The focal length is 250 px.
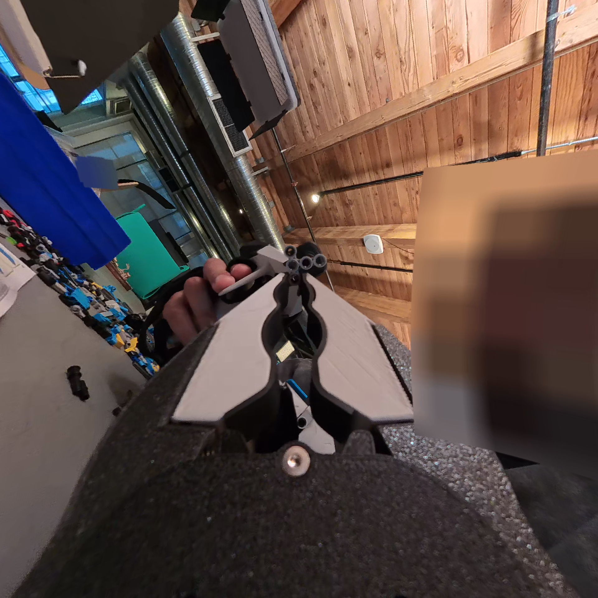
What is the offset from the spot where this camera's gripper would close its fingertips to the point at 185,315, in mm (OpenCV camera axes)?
(-103, 29, 74)

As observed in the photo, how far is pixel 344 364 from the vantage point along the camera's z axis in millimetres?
78

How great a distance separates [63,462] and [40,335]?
0.114m

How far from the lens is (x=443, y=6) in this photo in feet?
5.917

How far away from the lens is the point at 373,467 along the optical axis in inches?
1.98

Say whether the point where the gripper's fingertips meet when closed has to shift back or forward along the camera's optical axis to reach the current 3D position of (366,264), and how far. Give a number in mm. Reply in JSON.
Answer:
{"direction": "forward", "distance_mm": 3806}

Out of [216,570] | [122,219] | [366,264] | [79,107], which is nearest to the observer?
[216,570]

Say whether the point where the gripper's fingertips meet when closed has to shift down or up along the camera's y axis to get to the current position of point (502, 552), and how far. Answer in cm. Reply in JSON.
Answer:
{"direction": "down", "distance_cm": 5.5}

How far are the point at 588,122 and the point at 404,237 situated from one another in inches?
55.83

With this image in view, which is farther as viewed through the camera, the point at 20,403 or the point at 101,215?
the point at 101,215

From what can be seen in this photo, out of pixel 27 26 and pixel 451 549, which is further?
pixel 27 26

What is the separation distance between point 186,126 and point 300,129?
2774 millimetres

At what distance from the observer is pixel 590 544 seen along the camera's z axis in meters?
0.183

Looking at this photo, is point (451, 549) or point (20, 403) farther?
point (20, 403)

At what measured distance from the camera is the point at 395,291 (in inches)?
152.05

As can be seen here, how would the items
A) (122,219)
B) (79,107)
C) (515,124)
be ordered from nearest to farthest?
(122,219) < (515,124) < (79,107)

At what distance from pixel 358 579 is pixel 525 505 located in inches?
12.53

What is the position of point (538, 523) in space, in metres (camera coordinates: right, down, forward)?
(0.205, 0.192, 0.215)

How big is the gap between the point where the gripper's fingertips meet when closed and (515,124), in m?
2.733

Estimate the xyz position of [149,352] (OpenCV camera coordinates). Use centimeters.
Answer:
(-17.0, 6.1, 28.5)

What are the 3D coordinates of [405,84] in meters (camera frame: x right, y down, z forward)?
(0.954, -1.921, 2.251)

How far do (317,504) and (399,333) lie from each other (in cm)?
412.1

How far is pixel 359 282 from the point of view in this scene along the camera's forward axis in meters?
4.342

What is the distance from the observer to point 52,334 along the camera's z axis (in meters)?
0.205

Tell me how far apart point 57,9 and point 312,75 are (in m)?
3.390

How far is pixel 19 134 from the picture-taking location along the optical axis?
13.79 inches

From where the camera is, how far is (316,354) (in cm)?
8.3
